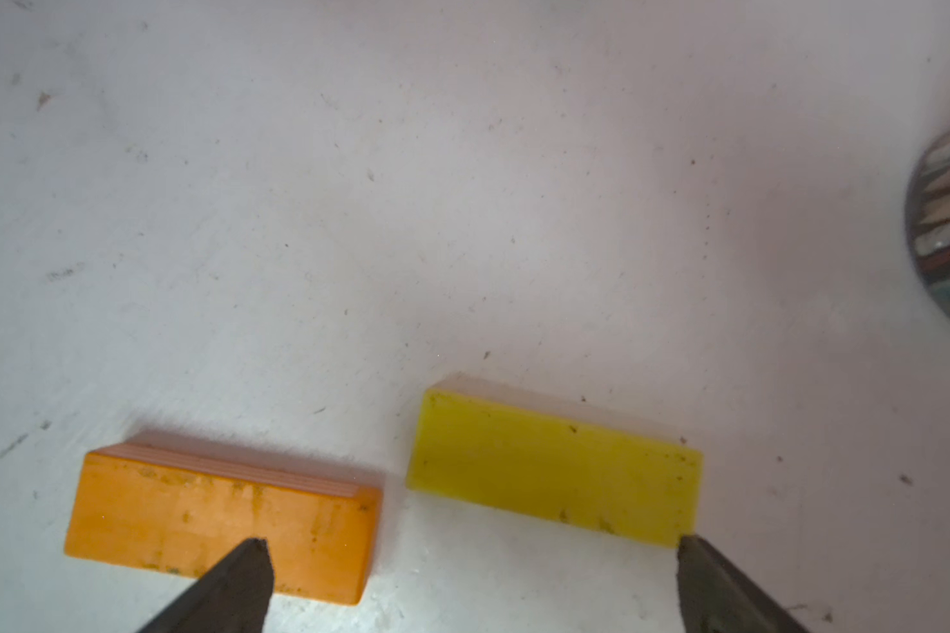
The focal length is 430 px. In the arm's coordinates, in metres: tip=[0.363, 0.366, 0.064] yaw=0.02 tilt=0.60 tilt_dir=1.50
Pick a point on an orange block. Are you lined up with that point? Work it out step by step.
Orange block: at (221, 519)
Where the gripper would land if lowered vertically: (479, 512)
Error right in the picture ≈ -0.076 m
Error up in the picture ≈ 0.000 m
Picture right, in the arm's axes = (cos(yaw), sin(yaw)) = (cos(0.02), sin(0.02)) = (1.000, 0.020)
Picture up, in the arm's axes = (-sin(yaw), cos(yaw)) = (-0.020, 1.000)
Move = error right × picture right + error up × picture up = -0.076 × (1.000, 0.020) + 0.000 × (-0.020, 1.000) = (-0.076, -0.002) m
New position = tip + move = (0.363, 0.366) + (-0.076, -0.002) = (0.287, 0.364) m
Distance to move = √((-0.076)² + (-0.002)²) = 0.076 m
Lined up (within 0.02 m)? 0.076 ≥ 0.02, so no
